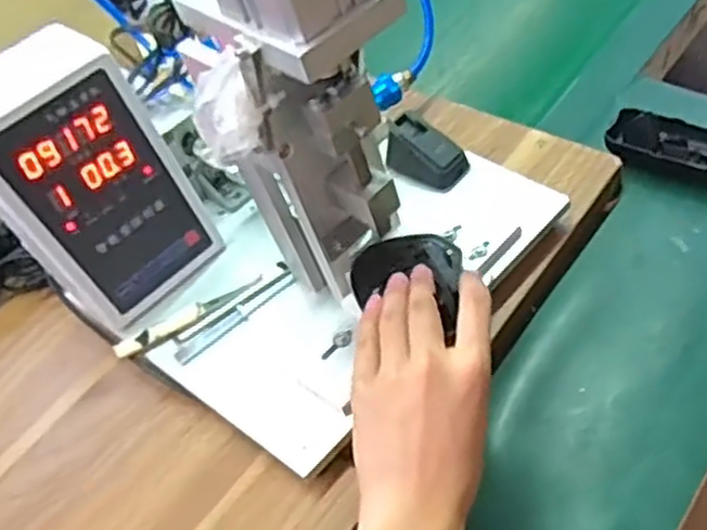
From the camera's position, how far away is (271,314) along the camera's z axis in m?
0.593

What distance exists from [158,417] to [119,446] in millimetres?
33

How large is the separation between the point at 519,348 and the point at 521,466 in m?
0.102

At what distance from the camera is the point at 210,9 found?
41.9 centimetres

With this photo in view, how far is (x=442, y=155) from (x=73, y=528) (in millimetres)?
388

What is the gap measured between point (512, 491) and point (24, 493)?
1.140 feet

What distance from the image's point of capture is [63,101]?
53.1 cm

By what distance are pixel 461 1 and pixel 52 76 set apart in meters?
0.926

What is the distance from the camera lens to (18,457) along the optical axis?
1.983ft

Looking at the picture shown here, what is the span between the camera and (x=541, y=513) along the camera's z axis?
48.9cm

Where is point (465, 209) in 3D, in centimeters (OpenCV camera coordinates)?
(9.3, -4.3, 60.7)

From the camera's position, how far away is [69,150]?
0.544 meters

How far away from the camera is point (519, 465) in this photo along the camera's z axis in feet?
1.693

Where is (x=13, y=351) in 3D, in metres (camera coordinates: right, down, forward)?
(-0.257, 0.075, 0.664)

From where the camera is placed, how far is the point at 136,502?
1.816 ft

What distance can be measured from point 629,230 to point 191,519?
416 millimetres

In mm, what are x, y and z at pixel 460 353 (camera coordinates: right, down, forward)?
(60, 49, 406)

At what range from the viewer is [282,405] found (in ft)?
1.754
